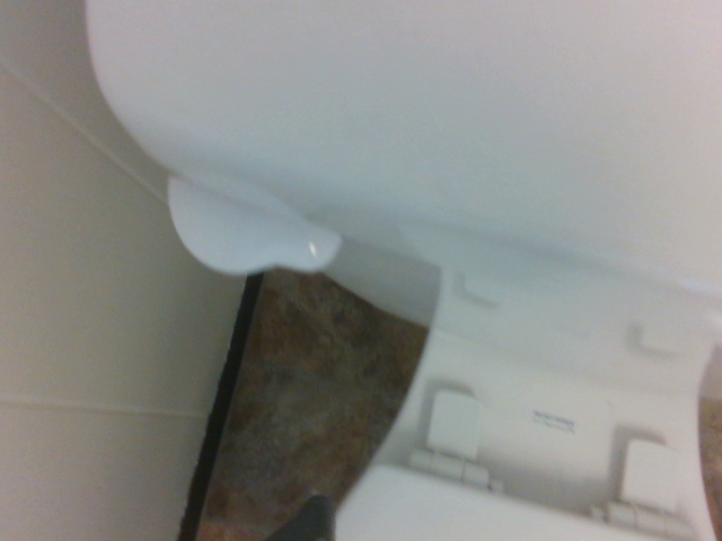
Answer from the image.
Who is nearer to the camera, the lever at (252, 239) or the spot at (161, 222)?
lever at (252, 239)
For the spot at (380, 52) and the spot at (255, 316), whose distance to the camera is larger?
spot at (255, 316)
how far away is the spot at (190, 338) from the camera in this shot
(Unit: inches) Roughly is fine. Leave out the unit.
31
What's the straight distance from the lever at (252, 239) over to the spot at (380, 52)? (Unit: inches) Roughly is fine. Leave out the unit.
4
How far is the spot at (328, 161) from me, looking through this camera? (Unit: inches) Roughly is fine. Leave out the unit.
9
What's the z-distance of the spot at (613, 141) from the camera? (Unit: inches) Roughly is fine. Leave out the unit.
8
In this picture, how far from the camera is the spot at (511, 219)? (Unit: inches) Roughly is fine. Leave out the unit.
9
